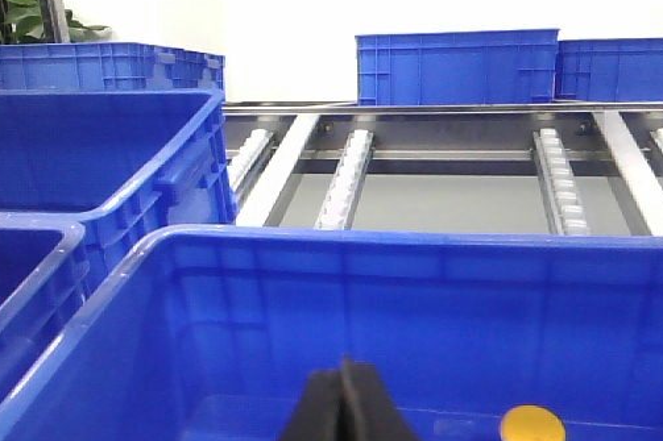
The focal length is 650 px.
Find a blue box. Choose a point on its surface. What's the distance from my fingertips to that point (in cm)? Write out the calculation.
Where the fingertips would meet: at (346, 416), depth ~ 11.7 cm
Blue box: at (501, 66), depth ~ 145.1 cm
Forward = object depth - fingertip depth = 145.1 - 11.7 = 133.4 cm
Right of the fingertips ~ 38.0 cm
Down from the fingertips ~ -41.6 cm
Total distance = sqrt(forward**2 + right**2 + down**2) = sqrt(133.4**2 + 38.0**2 + (-41.6)**2) = 144.8 cm
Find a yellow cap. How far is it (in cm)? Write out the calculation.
Position in the image: (531, 428)
Edge pixels: (500, 432), (564, 432)
Apparent span = 564 - 500 = 64 px
Real span ~ 3.8 cm
Distance = focal length * real span / apparent span = 650 * 3.8 / 64 = 38.6 cm
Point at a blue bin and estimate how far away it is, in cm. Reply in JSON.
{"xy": [141, 421], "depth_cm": 44.9}
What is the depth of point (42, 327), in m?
0.434
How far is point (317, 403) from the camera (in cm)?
9.7
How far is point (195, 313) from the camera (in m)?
0.509
